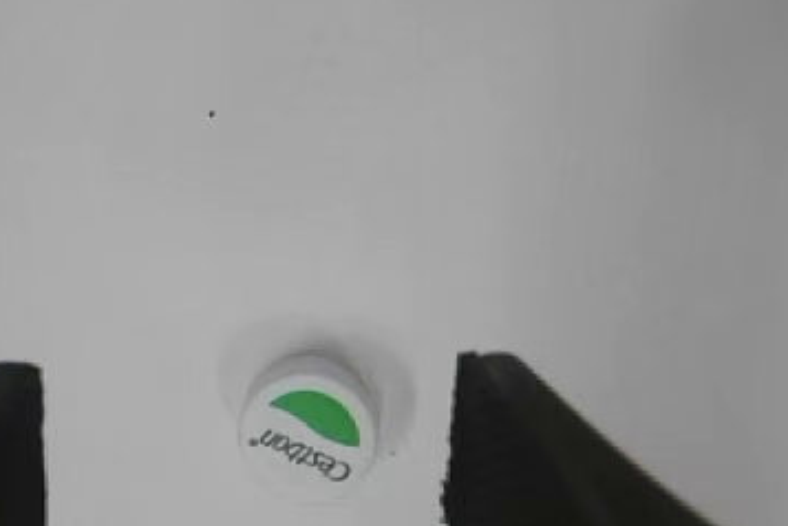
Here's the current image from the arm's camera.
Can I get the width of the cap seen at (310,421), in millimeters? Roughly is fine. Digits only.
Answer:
30
